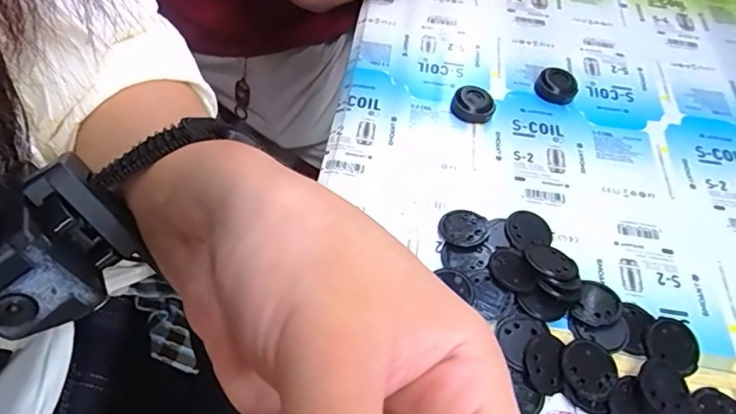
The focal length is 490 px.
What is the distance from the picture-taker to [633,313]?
279 mm

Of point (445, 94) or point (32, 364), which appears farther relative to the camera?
point (445, 94)

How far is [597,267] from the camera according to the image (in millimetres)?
296

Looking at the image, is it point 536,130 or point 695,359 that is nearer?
point 695,359

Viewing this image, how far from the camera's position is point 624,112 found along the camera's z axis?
1.227ft

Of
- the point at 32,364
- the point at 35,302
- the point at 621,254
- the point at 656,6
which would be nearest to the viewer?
the point at 35,302

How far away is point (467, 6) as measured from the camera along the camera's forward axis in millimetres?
436

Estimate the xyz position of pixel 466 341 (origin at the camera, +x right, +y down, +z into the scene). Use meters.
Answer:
(0.021, 0.029, 0.104)

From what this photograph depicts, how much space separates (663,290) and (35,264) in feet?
1.023

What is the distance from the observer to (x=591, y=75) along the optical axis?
1.292ft

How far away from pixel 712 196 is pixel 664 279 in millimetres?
86

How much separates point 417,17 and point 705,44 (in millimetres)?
255

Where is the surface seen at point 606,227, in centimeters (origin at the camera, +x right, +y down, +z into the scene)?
(15.2, 1.3, 31.1)

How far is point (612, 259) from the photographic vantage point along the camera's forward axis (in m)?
0.300

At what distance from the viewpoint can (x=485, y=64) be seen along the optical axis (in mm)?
399

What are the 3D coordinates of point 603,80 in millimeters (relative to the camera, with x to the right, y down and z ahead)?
(189, -102, 392)

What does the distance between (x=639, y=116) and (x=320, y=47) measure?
43.5 cm

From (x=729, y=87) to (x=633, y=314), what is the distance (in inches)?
9.58

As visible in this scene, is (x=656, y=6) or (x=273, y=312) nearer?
(x=273, y=312)

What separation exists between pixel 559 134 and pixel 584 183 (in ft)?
0.148

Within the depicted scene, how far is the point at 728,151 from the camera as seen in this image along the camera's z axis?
358mm

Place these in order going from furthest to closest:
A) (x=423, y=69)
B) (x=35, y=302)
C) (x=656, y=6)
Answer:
(x=656, y=6) > (x=423, y=69) > (x=35, y=302)

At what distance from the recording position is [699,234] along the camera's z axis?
1.028 ft
